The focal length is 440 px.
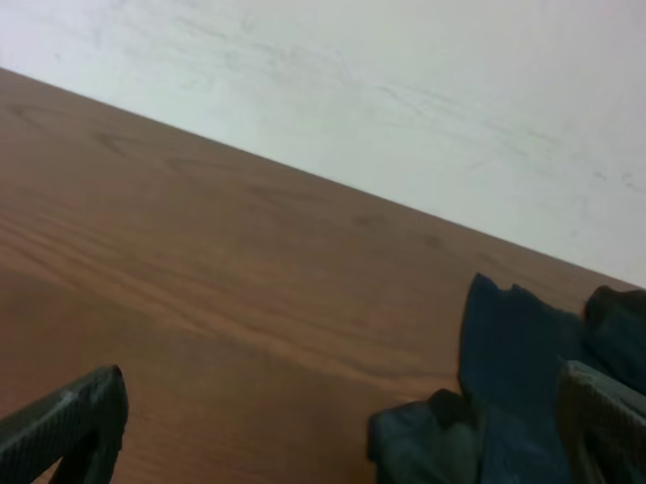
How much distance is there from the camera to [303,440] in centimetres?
27.1

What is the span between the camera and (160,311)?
1.074ft

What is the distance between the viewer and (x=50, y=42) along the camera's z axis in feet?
1.954

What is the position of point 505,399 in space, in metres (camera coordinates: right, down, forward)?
(0.146, 0.126, 0.343)

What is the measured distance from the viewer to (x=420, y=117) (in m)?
0.555

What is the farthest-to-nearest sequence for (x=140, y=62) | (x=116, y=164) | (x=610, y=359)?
(x=140, y=62), (x=116, y=164), (x=610, y=359)

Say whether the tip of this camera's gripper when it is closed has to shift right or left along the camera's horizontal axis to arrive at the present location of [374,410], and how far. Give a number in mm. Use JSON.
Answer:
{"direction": "right", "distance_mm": 34}

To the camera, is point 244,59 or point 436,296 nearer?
point 436,296

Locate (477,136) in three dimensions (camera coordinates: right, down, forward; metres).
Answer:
(0.199, -0.136, 0.554)

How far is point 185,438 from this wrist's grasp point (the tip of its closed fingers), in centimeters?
19.3

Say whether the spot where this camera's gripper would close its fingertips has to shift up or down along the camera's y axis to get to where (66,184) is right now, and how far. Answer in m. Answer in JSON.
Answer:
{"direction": "up", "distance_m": 0.090}

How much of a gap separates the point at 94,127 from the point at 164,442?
0.437 metres

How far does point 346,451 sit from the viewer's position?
273 millimetres

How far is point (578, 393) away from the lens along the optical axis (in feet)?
0.282

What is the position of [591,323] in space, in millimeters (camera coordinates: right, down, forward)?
(287, 87, 454)

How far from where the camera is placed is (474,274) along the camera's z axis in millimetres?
506

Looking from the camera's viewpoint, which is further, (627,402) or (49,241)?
(49,241)

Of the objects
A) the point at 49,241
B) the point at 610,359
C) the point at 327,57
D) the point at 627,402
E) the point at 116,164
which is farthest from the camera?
the point at 327,57

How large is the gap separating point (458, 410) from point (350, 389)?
7.6 centimetres

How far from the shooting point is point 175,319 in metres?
0.325

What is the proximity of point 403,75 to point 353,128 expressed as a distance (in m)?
0.090

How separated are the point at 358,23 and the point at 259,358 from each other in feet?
1.340

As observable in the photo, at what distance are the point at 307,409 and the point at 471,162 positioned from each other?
1.343 ft

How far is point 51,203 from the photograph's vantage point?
397 millimetres

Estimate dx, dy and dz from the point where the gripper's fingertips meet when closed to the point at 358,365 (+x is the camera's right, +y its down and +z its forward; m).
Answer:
(0.025, 0.061, 0.243)

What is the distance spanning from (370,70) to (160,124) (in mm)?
297
